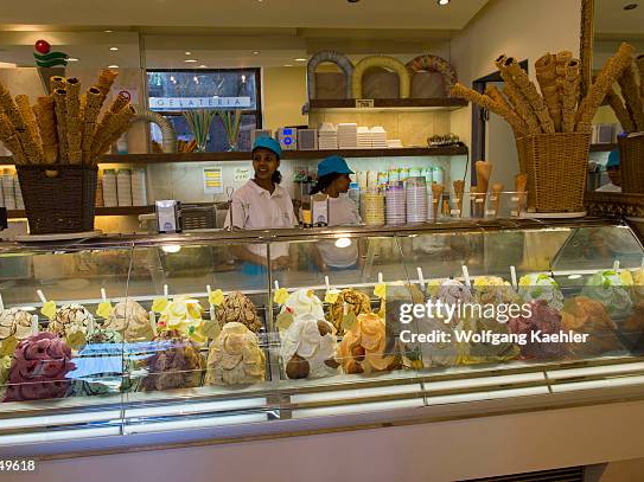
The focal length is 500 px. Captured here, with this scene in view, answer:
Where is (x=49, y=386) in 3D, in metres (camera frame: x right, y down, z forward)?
(-0.92, 0.49, 1.68)

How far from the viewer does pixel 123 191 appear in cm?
488

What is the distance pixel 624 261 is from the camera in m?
2.15

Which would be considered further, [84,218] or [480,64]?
[480,64]

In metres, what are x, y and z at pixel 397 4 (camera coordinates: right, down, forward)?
(0.69, -2.16, 4.56)

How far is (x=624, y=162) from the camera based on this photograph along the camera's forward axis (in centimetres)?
249

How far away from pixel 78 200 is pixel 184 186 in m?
3.42

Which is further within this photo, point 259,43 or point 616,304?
point 259,43

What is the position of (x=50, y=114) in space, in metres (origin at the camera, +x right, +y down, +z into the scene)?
(-1.02, -0.48, 1.88)

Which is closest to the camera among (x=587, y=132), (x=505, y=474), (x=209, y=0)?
(x=505, y=474)

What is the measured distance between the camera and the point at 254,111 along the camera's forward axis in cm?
611

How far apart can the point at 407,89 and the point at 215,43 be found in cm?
220

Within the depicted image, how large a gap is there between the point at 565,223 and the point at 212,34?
467 centimetres

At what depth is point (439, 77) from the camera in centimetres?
551

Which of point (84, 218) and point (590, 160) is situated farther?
point (590, 160)

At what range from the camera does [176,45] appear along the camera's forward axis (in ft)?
18.0

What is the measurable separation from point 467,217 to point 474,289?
416 mm

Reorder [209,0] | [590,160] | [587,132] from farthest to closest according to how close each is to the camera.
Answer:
1. [209,0]
2. [590,160]
3. [587,132]

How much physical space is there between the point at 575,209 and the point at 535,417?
0.97 meters

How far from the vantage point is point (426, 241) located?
2.15 metres

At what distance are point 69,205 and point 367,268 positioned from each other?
1.25m

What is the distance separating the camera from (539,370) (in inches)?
73.7

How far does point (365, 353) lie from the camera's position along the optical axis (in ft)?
6.13
